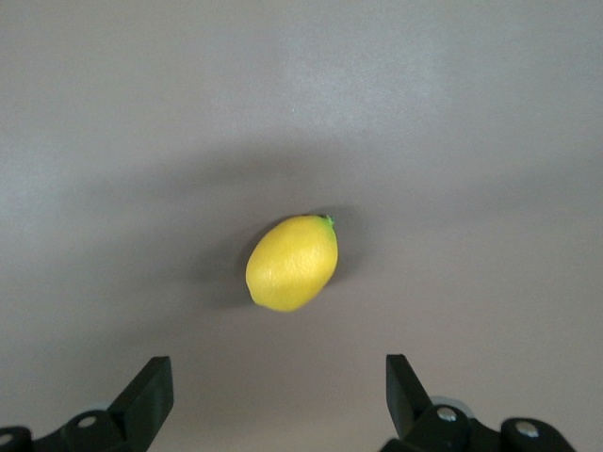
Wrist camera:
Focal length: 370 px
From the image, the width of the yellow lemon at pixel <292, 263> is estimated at 7.2 centimeters.
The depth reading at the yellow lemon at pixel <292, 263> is 27.8 centimeters.
